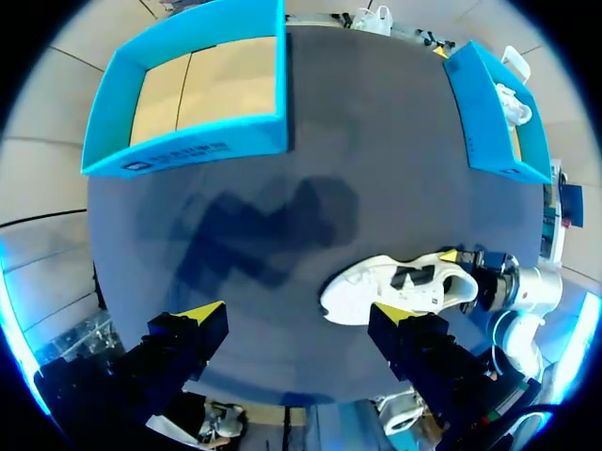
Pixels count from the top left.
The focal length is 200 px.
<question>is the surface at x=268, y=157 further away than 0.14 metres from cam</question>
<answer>yes</answer>
